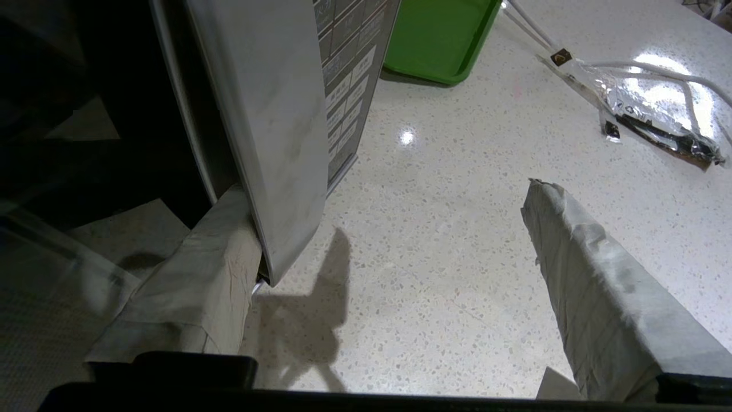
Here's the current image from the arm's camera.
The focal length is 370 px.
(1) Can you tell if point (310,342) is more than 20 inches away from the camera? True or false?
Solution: false
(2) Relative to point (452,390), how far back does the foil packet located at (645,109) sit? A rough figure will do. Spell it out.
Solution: seven inches
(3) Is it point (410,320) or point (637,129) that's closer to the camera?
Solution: point (410,320)
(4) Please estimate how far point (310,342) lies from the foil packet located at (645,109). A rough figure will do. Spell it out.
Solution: nineteen inches
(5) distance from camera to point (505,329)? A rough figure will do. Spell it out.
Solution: eleven inches
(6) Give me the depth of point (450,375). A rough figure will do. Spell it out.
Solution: ten inches
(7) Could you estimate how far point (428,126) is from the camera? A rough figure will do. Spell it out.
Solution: fourteen inches
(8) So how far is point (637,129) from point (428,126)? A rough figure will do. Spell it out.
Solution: eleven inches
